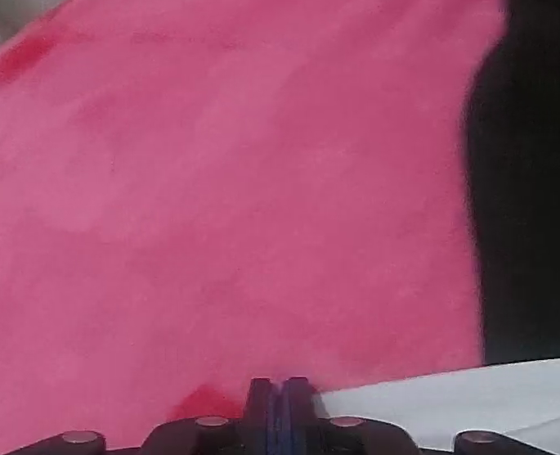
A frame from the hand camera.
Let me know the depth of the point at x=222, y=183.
That's 211 millimetres.

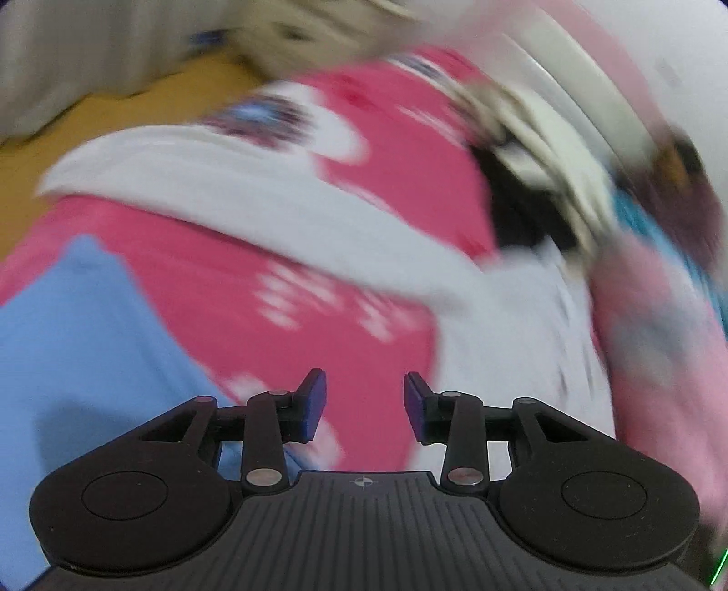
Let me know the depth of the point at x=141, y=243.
That's 182 millimetres.

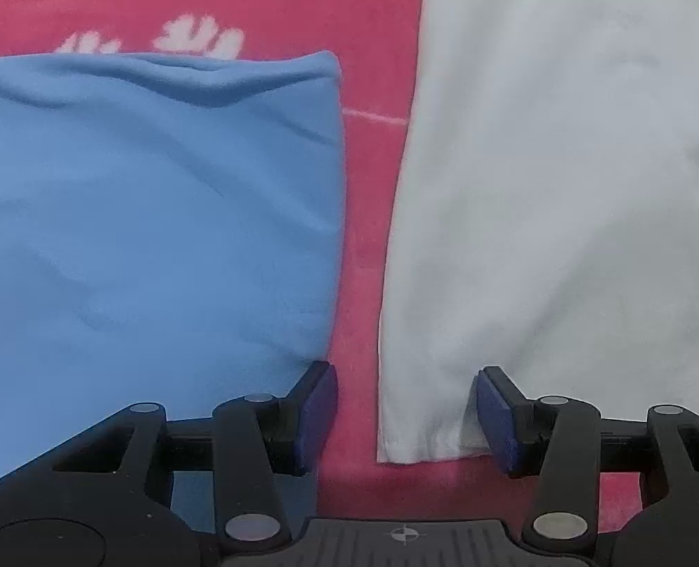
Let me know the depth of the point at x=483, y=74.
That's 190 millimetres.

